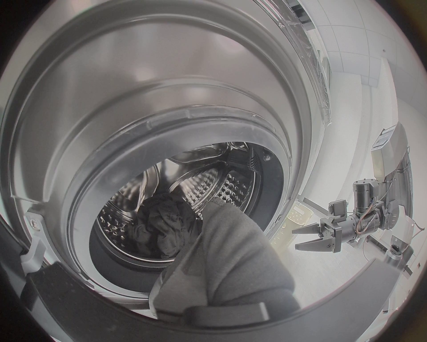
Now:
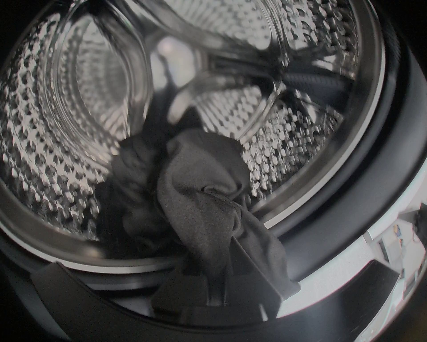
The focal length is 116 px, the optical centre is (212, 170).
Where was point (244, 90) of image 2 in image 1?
[209, 170]
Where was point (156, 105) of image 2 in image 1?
[160, 189]
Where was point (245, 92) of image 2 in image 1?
[209, 171]
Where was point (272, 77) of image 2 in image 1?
[222, 160]
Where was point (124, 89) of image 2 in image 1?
[143, 180]
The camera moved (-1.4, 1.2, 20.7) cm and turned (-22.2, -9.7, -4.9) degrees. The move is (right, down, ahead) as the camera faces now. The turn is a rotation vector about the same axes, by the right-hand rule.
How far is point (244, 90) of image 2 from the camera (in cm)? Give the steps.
In image 1: (209, 170)
Lens distortion: too large to triangulate
Depth by eye ~ 22.6 cm
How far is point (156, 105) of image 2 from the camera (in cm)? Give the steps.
In image 1: (160, 189)
Lens distortion: too large to triangulate
Depth by eye ~ 15.9 cm
